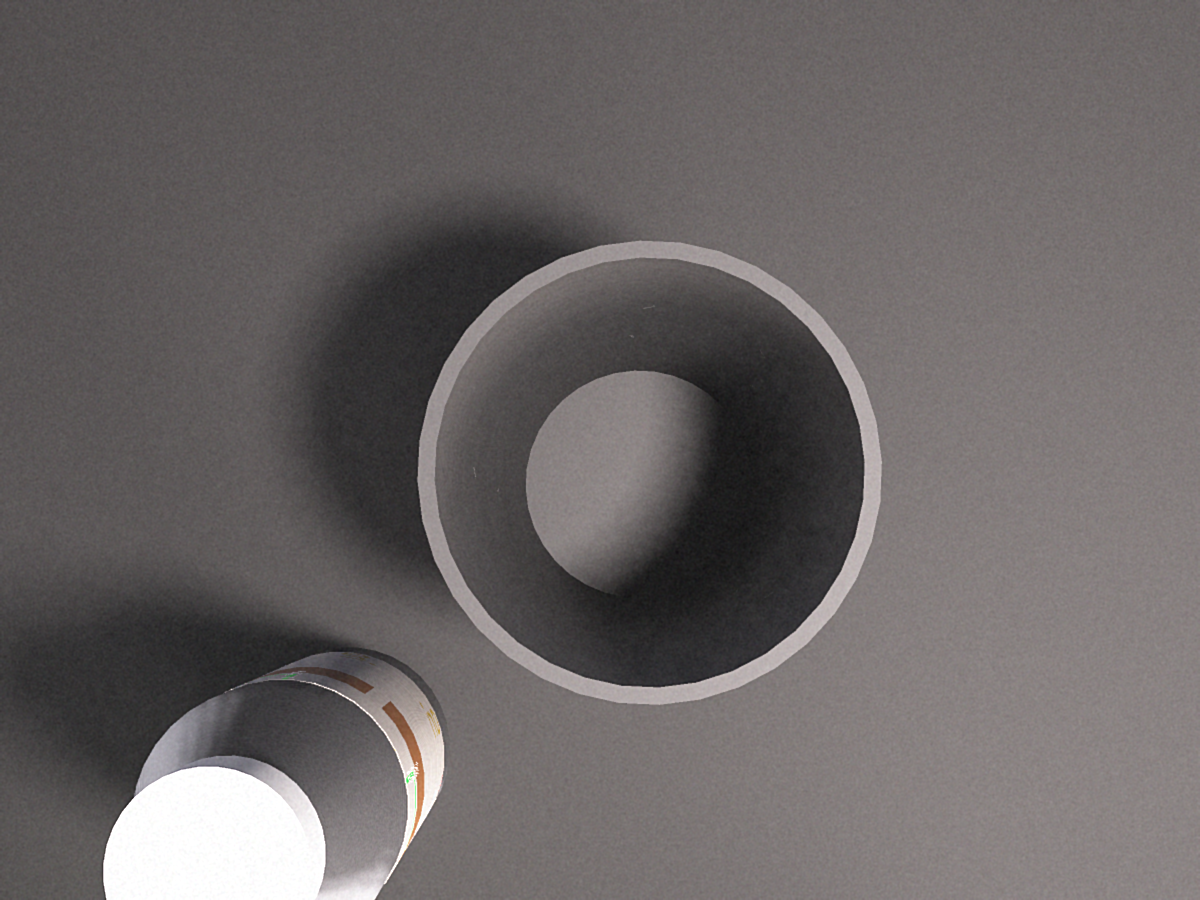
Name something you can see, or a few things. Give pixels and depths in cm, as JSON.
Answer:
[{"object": "bottle", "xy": [286, 787], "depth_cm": 26.0}]

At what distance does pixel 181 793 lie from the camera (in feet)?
0.83

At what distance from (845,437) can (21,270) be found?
0.653ft

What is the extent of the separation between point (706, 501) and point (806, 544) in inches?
2.35

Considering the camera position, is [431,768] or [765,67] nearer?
[431,768]

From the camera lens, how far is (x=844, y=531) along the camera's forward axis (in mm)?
314

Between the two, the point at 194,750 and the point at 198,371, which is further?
the point at 198,371

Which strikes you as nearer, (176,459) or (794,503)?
(794,503)

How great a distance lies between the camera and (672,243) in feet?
1.01

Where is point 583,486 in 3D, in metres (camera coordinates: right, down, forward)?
(-0.004, 0.008, 0.393)

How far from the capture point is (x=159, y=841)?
0.25m

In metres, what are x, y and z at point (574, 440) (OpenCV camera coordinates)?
(-0.006, -0.002, 0.393)

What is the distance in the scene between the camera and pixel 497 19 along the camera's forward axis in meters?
0.40

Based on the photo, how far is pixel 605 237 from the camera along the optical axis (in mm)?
399

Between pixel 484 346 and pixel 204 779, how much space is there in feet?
0.32

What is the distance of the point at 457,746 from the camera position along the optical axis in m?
0.39

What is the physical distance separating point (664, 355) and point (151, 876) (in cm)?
16.9

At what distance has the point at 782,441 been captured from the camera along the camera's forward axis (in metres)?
0.36
